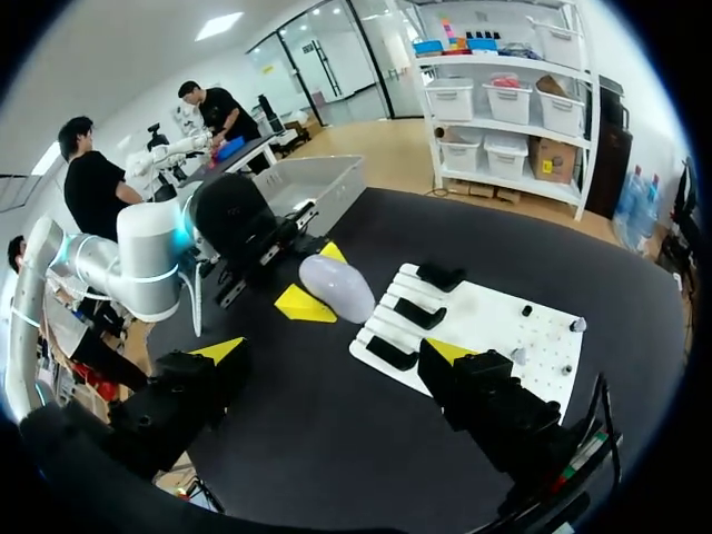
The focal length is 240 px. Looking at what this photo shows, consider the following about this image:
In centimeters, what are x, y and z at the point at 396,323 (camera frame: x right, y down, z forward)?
(7.0, 8.2, 29.2)

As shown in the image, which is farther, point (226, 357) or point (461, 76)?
point (461, 76)

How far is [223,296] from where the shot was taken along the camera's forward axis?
0.627 ft

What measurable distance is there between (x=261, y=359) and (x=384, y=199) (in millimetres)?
393

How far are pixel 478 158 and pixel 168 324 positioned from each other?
1.865 m

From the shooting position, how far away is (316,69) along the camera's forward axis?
9.868 feet

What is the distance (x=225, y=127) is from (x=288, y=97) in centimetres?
274.2

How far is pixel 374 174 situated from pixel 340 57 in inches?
95.54

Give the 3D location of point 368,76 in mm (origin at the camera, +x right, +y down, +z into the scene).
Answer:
(407, -2816, 2787)

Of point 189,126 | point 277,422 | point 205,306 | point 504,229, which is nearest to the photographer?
point 277,422

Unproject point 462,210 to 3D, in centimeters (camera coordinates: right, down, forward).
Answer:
(22.4, -9.1, 39.3)

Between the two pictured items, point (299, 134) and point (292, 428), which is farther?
point (299, 134)

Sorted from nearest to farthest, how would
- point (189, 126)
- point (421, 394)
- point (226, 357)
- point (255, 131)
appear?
1. point (226, 357)
2. point (421, 394)
3. point (255, 131)
4. point (189, 126)

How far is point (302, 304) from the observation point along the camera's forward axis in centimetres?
15.5

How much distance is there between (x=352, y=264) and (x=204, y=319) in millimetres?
331

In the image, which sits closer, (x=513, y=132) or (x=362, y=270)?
(x=362, y=270)

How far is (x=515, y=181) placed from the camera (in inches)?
47.66

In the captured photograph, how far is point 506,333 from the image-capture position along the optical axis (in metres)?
0.224

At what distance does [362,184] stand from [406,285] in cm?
29.9

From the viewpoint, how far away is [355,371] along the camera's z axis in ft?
0.894

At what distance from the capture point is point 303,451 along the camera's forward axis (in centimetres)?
21.4

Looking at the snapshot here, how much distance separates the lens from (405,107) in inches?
115.44

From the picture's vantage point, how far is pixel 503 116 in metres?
0.936
